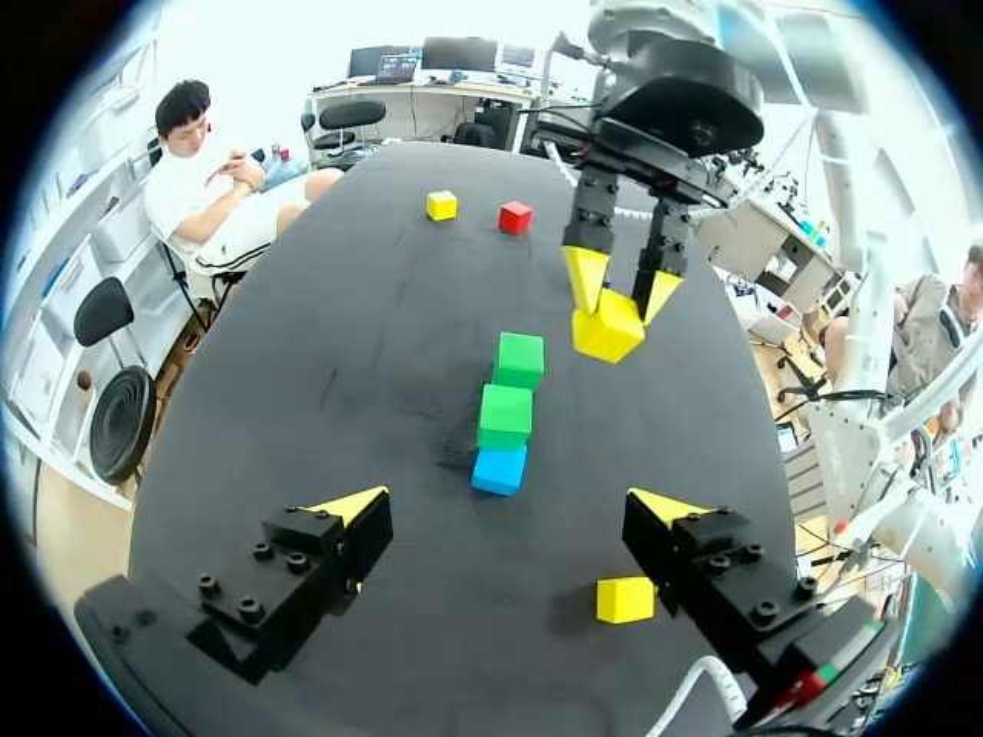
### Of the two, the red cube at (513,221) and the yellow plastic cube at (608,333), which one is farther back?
red cube

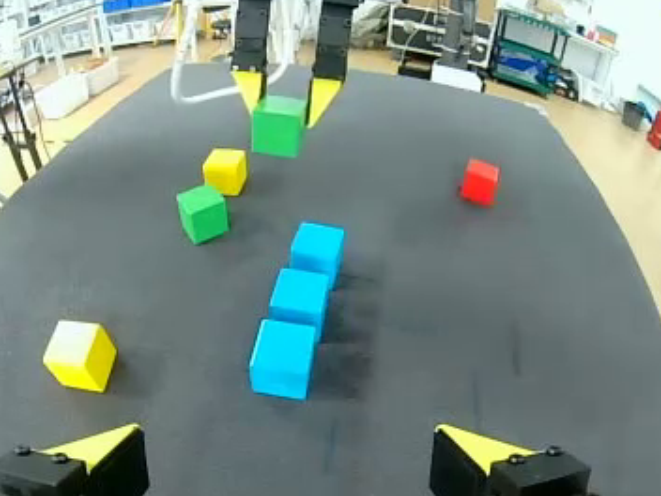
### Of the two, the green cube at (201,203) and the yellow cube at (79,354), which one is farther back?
green cube

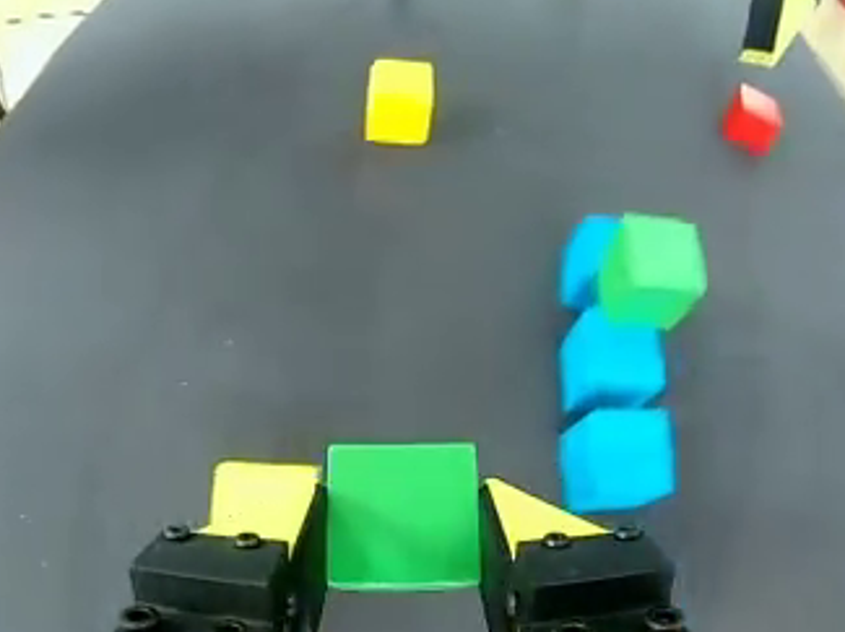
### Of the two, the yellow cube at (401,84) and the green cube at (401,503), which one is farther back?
yellow cube

